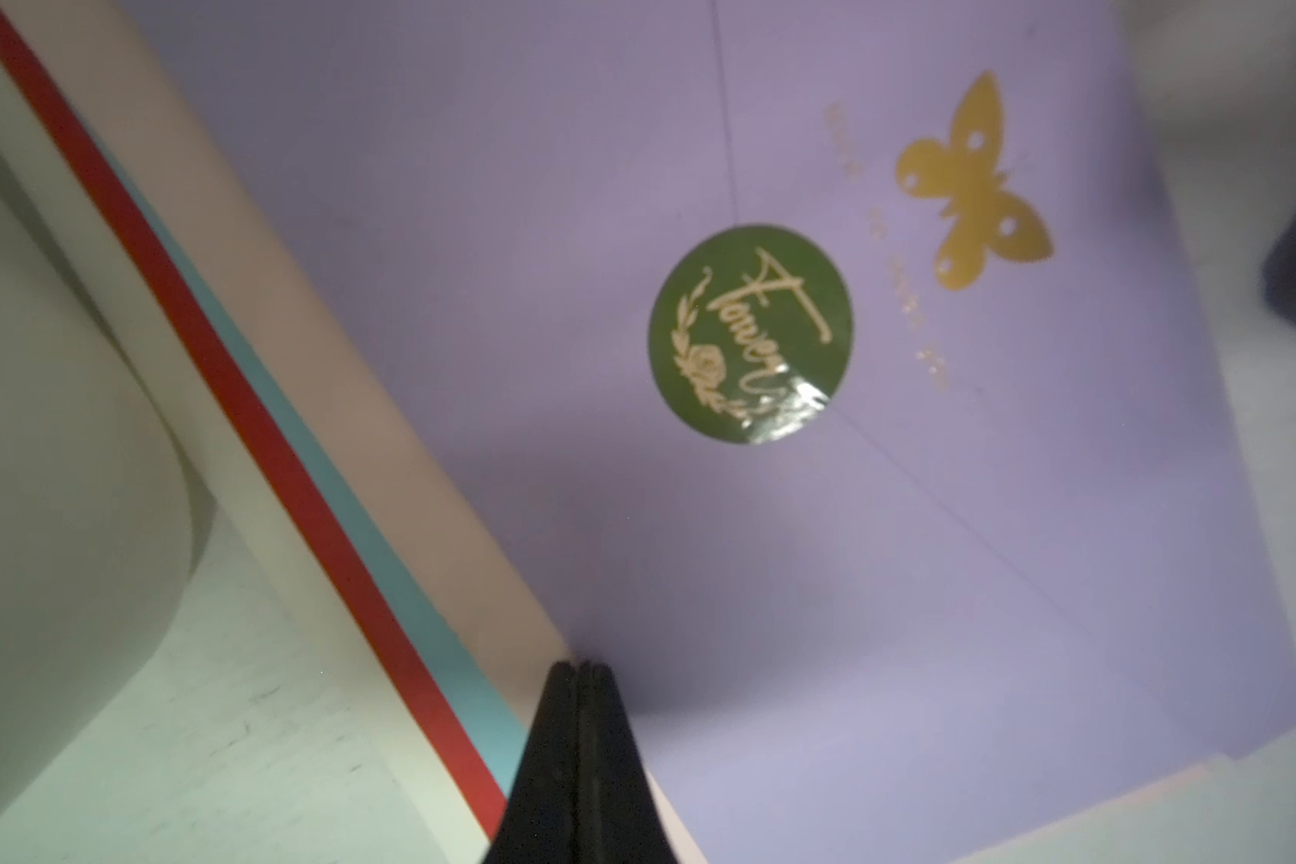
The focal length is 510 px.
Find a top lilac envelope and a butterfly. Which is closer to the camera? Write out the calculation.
Top lilac envelope: pixel (660, 543), depth ~ 9.3 cm
Butterfly: pixel (974, 184), depth ~ 7.3 cm
Comparison: 7.3 < 9.3
Closer: butterfly
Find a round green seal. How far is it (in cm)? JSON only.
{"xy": [748, 336], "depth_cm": 8.2}
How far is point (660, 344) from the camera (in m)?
0.08
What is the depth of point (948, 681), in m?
0.09
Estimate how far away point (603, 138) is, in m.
0.07
